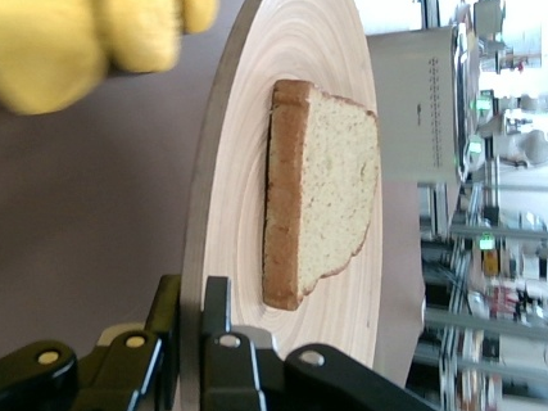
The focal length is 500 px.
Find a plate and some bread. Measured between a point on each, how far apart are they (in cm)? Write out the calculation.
Plate: at (311, 55), depth ≈ 25.9 cm
Bread: at (325, 190), depth ≈ 24.7 cm
Difference in the image plane ≈ 6.9 cm
Depth difference = 25.9 - 24.7 = 1.2 cm
Total distance = √(difference in the image plane² + depth difference²) = √(6.9² + 1.2²) = 7.0 cm
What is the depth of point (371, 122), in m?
0.295
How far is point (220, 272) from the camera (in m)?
0.202
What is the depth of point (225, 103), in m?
0.159
